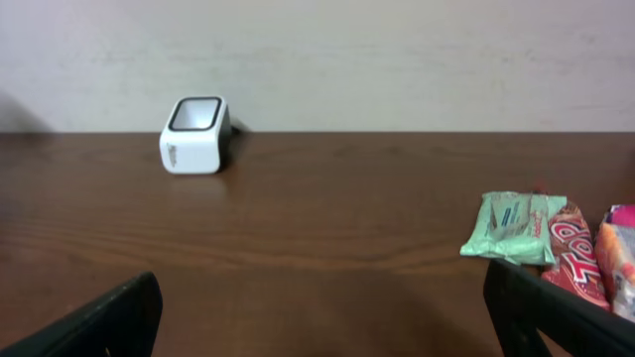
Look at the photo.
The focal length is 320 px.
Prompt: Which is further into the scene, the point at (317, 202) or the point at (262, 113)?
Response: the point at (262, 113)

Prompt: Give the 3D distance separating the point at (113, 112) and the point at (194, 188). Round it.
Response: roughly 30cm

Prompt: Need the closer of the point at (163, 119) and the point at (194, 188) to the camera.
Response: the point at (194, 188)

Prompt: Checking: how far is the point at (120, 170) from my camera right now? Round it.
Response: roughly 51cm

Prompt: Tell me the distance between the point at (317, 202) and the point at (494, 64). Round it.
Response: roughly 39cm

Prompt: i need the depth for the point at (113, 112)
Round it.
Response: roughly 62cm

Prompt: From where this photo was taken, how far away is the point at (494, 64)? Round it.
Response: roughly 54cm

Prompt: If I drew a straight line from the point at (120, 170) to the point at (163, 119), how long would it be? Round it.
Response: roughly 15cm

